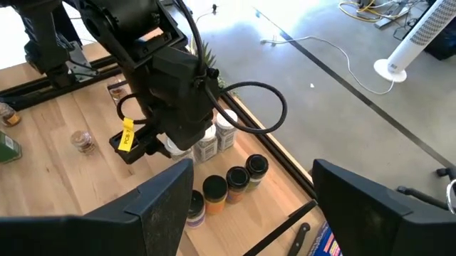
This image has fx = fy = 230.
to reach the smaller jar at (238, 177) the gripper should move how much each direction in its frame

Left by 0.0cm, down by 17.6cm, forward by 26.9cm

